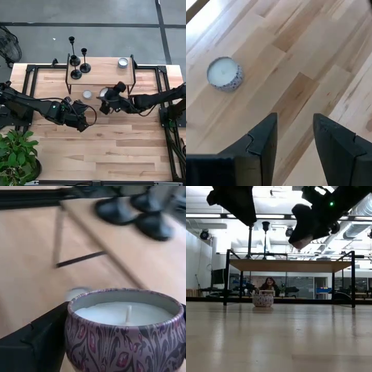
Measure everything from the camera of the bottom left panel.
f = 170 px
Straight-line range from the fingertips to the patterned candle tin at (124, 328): 1.9 in.
